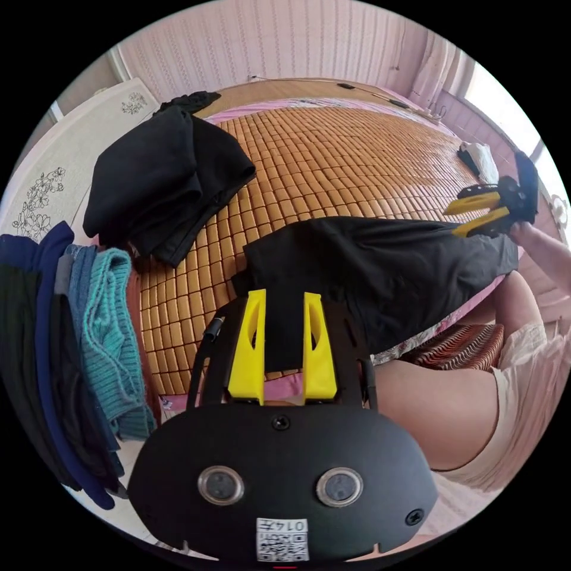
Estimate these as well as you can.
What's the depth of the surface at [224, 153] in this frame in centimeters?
~21.4 cm
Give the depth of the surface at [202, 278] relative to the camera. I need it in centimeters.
~27.0 cm
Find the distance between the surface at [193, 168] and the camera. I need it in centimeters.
~16.1 cm
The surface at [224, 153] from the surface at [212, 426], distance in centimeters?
~33.9 cm
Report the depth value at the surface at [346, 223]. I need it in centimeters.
~25.1 cm
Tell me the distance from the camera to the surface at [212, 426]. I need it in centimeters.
~4.2 cm
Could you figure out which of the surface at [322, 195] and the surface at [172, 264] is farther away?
the surface at [322, 195]
